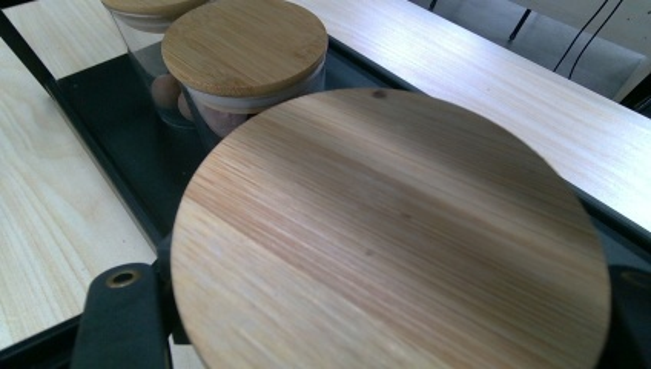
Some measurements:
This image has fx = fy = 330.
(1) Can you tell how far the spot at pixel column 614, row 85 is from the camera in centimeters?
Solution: 125 centimetres
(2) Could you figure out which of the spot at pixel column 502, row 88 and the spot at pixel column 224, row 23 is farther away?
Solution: the spot at pixel column 502, row 88
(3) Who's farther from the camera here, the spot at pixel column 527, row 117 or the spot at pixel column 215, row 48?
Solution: the spot at pixel column 527, row 117
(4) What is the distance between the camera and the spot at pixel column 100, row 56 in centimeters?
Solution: 29 centimetres
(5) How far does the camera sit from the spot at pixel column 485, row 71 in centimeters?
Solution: 30 centimetres
